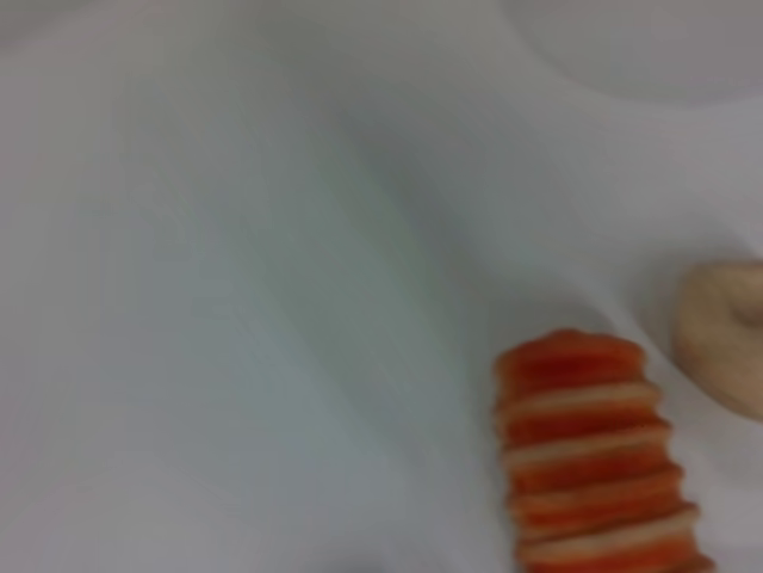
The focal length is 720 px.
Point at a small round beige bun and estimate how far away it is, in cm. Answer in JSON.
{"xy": [719, 307], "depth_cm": 26.3}
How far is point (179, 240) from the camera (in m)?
0.299
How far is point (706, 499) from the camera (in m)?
0.272
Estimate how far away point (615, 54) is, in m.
0.320
